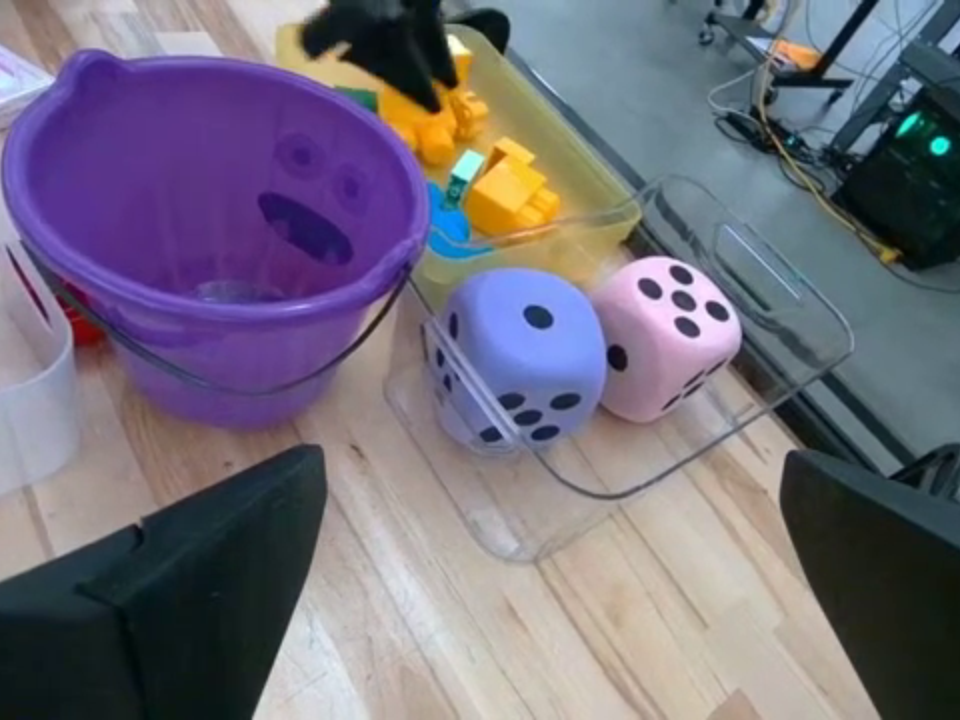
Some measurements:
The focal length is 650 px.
Q1. If you convert top-origin pixel y to y-up coordinates using y' = height - y, which has the larger y', the purple cup or the pink die at (667, 313)?
A1. The purple cup

Q2. If this photo were rotated a quarter turn counterclockwise, would the purple die at (521, 321) end up below or above the purple cup?
A2. Above

Q3. If only the right half of the picture were blacked out, would the purple cup be mostly blacked out too?
A3. No

Q4. If the pink die at (667, 313) and the purple die at (521, 321) were packed into a tray keeping their left-to-right order from the photo, which end would the pink die at (667, 313) go in, right or left?
A4. Right

Q5. If the gripper ignored the item closer to the image's top edge, which of the purple cup or the pink die at (667, 313) would it pick?
A5. The pink die

